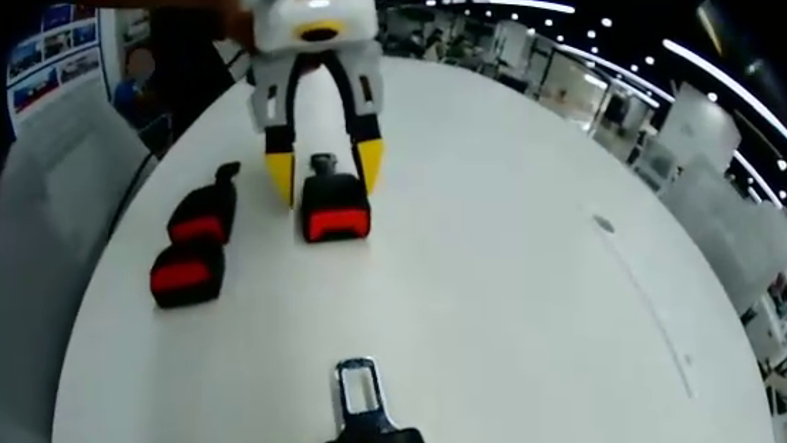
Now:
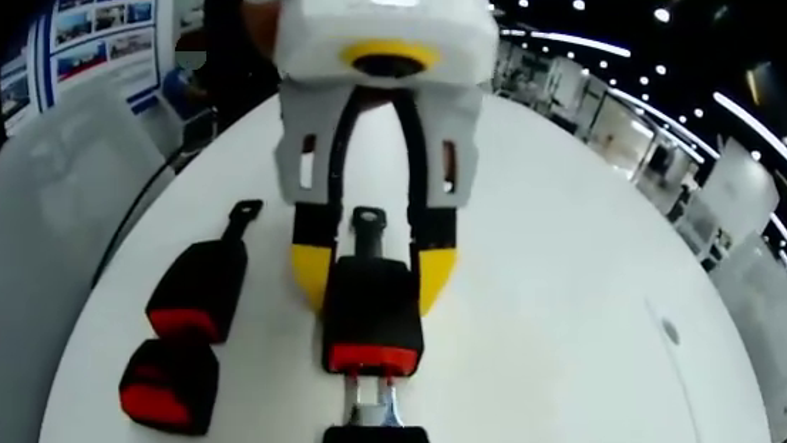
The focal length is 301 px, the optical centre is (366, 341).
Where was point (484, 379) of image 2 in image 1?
[425, 243]
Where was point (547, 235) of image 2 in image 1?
[475, 159]
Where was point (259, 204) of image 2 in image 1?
[238, 164]
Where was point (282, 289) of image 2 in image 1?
[266, 210]
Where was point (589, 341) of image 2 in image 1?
[517, 222]
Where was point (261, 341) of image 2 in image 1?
[255, 240]
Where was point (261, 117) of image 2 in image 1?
[221, 108]
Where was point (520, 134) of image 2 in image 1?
[457, 92]
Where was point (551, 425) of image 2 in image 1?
[487, 270]
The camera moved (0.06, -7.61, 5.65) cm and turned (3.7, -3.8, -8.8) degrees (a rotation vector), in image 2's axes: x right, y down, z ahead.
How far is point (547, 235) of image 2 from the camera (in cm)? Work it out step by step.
Same point in image 1: (475, 159)
Lens distortion: too large to triangulate
Depth ≈ 27.1 cm
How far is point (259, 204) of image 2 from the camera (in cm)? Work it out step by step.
Same point in image 1: (238, 164)
Lens distortion: too large to triangulate
Depth ≈ 23.4 cm
